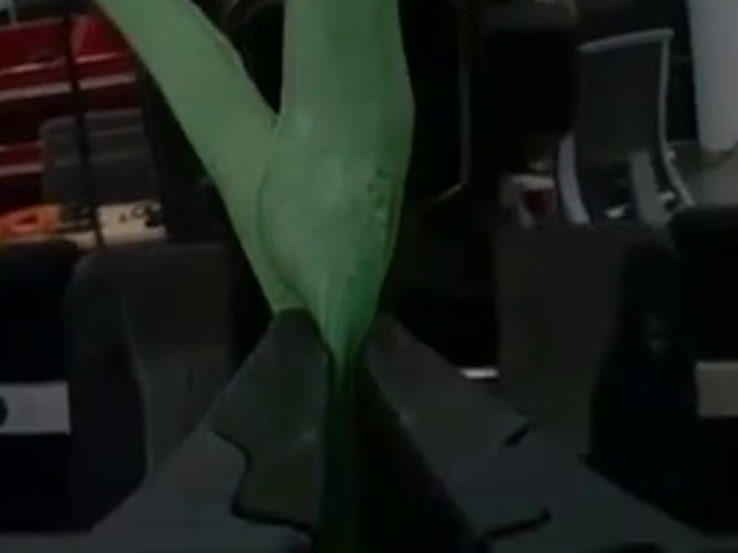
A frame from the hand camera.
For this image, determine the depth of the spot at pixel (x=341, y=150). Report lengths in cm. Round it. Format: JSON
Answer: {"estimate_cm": 11}
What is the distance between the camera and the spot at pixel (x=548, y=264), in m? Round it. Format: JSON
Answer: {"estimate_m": 0.15}
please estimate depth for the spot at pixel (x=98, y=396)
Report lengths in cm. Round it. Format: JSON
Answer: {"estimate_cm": 16}
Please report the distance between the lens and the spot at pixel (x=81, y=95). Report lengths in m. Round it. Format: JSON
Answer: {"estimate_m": 3.45}
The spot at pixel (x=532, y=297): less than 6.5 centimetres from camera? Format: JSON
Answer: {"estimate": false}
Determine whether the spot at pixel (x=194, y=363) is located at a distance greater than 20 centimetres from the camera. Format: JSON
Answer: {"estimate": false}
